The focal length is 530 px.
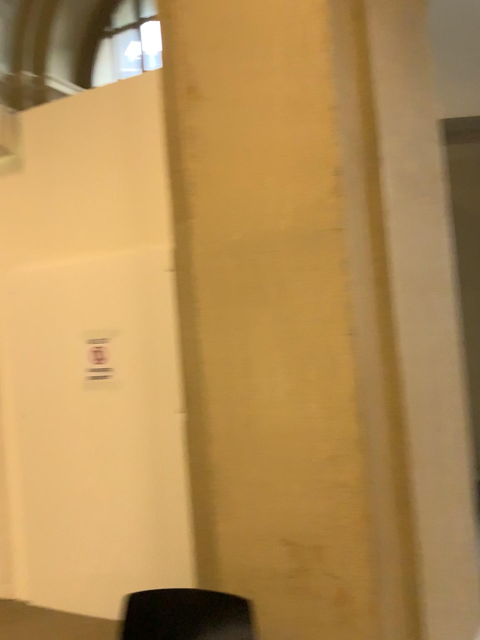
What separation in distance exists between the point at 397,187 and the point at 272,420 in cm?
89

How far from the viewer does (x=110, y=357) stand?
310cm

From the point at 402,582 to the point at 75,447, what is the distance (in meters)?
2.15

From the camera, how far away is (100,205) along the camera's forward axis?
3184 mm

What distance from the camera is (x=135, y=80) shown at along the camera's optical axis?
10.1ft

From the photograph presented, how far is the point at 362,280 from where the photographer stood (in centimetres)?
165

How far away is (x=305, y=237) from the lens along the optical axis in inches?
65.2

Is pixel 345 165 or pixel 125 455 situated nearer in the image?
pixel 345 165

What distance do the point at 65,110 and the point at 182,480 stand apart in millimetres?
2335

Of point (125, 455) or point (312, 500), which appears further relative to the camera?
point (125, 455)

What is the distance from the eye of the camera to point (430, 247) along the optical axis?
200 centimetres

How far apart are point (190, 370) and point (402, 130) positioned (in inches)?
46.2

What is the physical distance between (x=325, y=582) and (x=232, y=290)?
0.96 m

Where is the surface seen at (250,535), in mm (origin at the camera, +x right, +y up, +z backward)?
(30, -712, -1747)

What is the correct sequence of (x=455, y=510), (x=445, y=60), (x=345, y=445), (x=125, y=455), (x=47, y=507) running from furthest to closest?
(x=445, y=60)
(x=47, y=507)
(x=125, y=455)
(x=455, y=510)
(x=345, y=445)

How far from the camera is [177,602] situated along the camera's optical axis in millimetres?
1597

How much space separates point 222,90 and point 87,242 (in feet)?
5.60

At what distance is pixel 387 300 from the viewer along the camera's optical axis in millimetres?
1721

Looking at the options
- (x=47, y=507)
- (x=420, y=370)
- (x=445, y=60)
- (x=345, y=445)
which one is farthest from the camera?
(x=445, y=60)

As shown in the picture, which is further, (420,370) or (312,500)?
(420,370)

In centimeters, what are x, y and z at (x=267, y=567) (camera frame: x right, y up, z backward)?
(9, -80, -172)

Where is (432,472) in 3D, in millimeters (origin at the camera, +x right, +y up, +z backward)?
(658, -531, -1829)

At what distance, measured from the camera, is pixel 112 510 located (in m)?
3.09
